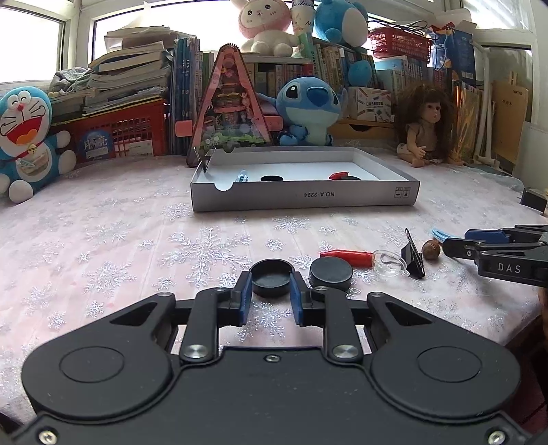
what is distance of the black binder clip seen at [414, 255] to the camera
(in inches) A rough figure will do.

Approximately 8 in.

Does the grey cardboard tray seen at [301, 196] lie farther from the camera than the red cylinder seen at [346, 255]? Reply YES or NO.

YES

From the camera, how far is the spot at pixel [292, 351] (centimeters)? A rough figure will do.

6 cm from the camera.

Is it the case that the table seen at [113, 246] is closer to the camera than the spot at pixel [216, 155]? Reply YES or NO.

YES

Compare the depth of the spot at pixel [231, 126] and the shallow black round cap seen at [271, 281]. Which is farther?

The spot at pixel [231, 126].

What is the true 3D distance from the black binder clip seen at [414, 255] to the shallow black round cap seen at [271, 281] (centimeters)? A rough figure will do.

Close to 13 cm.

